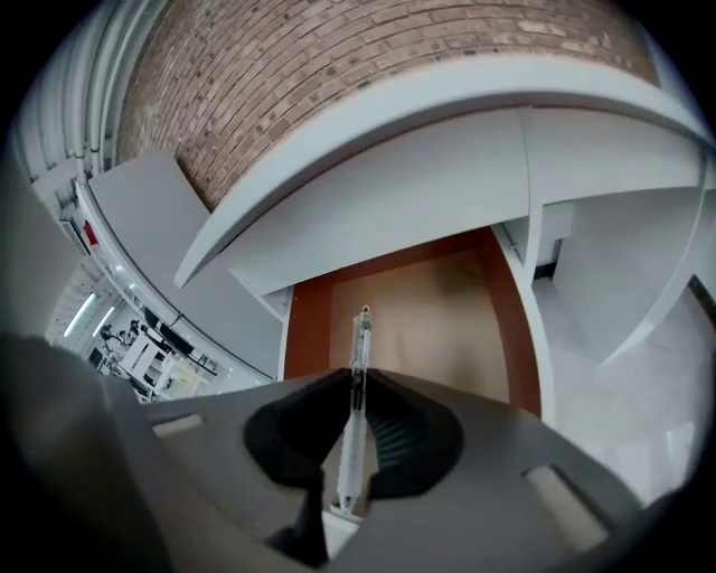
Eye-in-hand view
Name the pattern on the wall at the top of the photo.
Rows of bricks
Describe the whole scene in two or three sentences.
A gripper with dark fingers holds a slim, clear, pen-like object over an open drawer with reddish-brown sides and a tan bottom. The drawer belongs to a white piece of furniture that stands near a brick wall. A brightly lit room with equipment is visible off to the left.
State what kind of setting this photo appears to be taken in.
It appears to be an indoor workspace or lab.
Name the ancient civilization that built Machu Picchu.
The Inca
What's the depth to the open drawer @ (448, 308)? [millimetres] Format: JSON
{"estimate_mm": 230}
